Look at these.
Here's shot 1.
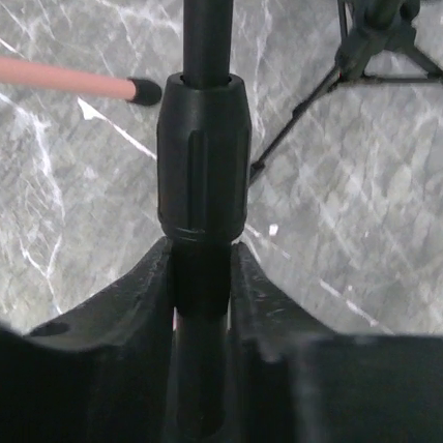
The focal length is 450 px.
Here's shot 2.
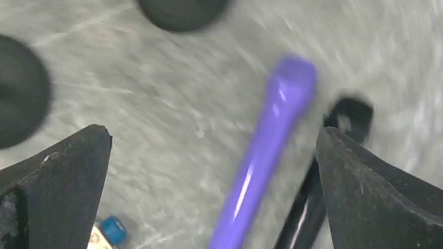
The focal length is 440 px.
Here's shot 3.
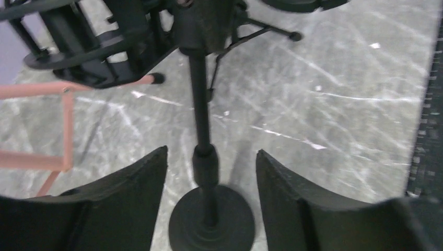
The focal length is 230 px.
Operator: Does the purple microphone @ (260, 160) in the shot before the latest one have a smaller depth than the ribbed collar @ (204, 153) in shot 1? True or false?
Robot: false
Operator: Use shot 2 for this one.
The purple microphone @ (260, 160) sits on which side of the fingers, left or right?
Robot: right
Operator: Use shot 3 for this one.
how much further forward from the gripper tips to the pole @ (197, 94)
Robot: around 2.6 cm
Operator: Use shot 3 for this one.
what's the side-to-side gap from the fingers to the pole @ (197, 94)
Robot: 0.9 cm left
